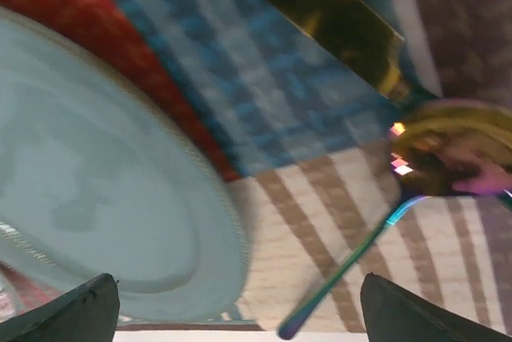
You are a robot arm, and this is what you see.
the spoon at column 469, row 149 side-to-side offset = right by 5.7 centimeters
